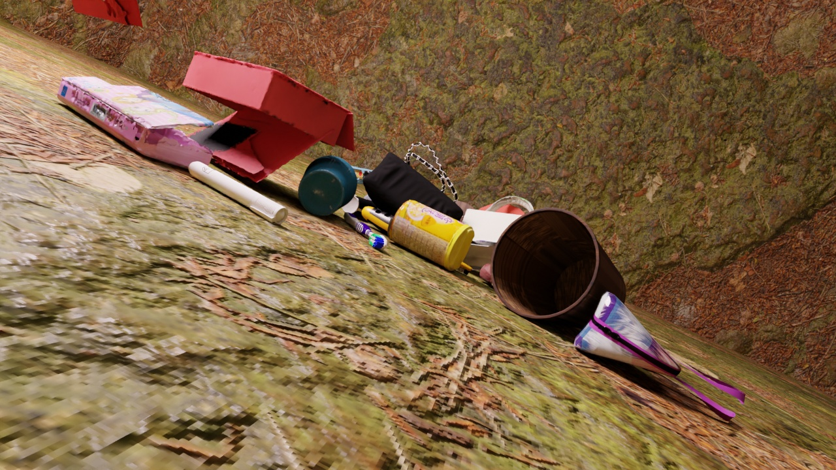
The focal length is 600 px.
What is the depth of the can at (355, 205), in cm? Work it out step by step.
Edges: (341, 208), (370, 197)
True size ≈ 5.0 cm
Apparent size = √((370 − 341)² + (208 − 197)²) = 31 px
Depth = focal length × true size / apparent size = 600 × 5.0 / 31 = 96.8 cm
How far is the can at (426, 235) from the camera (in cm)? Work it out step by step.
Edges: (394, 215), (468, 252)
True size ≈ 11.4 cm
Apparent size = √((468 − 394)² + (252 − 215)²) = 83 px
Depth = focal length × true size / apparent size = 600 × 11.4 / 83 = 82.4 cm
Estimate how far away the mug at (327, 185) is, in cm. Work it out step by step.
Edges: (327, 155), (327, 215)
True size ≈ 8.1 cm
Apparent size = 215 − 155 = 60 px
Depth = focal length × true size / apparent size = 600 × 8.1 / 60 = 81.0 cm
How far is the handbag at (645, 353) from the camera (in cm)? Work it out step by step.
Edges: (588, 321), (735, 415)
True size ≈ 18.3 cm
Apparent size = √((735 − 588)² + (415 − 321)²) = 174 px
Depth = focal length × true size / apparent size = 600 × 18.3 / 174 = 63.1 cm
